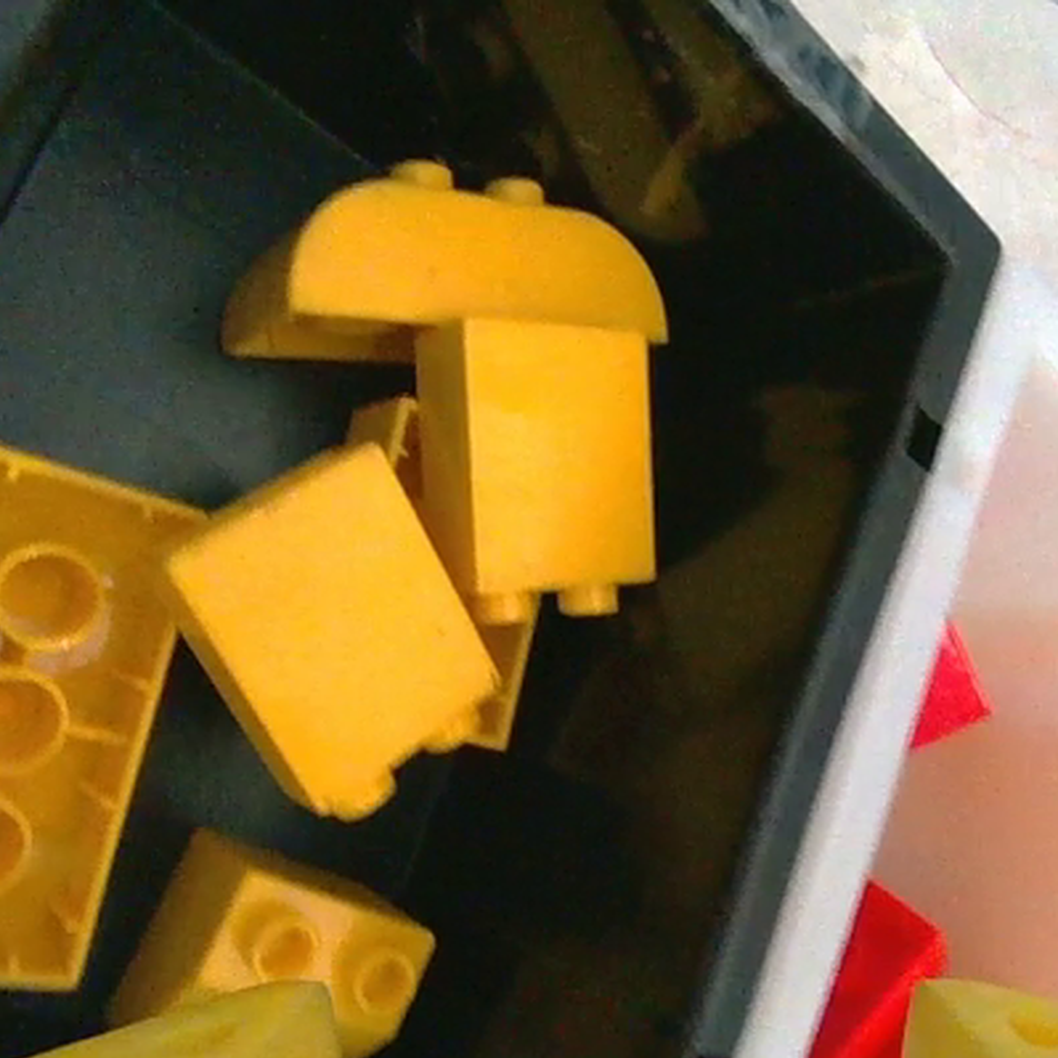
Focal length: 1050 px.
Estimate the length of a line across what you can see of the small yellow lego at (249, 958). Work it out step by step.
True size ≈ 4.0 cm
Edge pixels: (153, 923), (401, 1015)
Size in pixels = √((401 - 153)² + (1015 - 923)²) = 265 px
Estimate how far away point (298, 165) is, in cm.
16.4
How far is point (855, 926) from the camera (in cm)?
20.0
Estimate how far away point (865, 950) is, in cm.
19.7
